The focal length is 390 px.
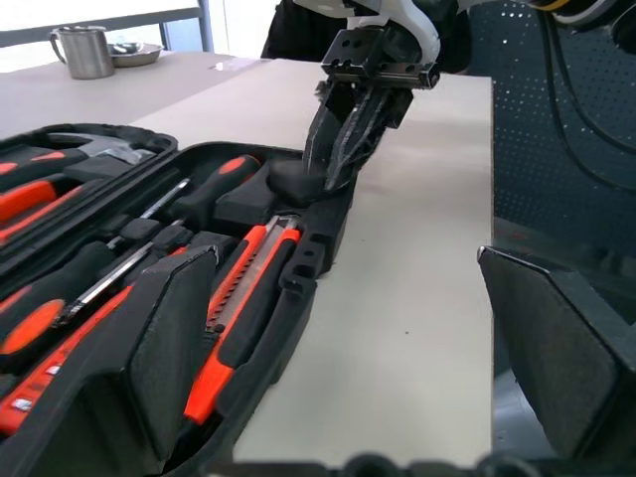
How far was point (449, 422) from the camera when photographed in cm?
14.6

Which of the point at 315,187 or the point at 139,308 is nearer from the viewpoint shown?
the point at 139,308

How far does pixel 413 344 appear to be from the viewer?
17.7cm

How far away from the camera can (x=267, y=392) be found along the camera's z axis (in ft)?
0.516

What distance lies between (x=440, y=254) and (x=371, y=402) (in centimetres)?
11.0

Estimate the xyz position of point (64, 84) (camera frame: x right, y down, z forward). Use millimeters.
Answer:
(-371, -234, 572)

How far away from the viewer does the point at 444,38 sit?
24.5 cm

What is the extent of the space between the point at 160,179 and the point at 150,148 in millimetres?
65

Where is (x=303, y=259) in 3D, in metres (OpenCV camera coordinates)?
(-0.006, 0.009, 0.193)

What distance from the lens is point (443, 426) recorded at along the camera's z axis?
145mm

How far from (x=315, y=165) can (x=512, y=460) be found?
225 mm

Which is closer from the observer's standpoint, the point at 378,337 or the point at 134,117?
the point at 378,337

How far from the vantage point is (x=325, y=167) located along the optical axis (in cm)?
25.9

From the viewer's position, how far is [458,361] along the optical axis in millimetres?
170

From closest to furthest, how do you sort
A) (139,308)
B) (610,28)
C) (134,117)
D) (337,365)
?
1. (139,308)
2. (337,365)
3. (610,28)
4. (134,117)

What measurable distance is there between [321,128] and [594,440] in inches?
9.06

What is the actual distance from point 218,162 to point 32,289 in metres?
0.162

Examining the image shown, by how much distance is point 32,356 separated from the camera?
0.159 m

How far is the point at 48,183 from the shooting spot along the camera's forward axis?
0.252m

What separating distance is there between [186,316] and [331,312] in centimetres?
11.9

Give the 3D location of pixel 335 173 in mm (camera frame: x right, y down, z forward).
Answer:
(13, -43, 244)

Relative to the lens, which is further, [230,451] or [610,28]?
[610,28]

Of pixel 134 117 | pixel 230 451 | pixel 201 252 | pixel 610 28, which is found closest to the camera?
pixel 201 252
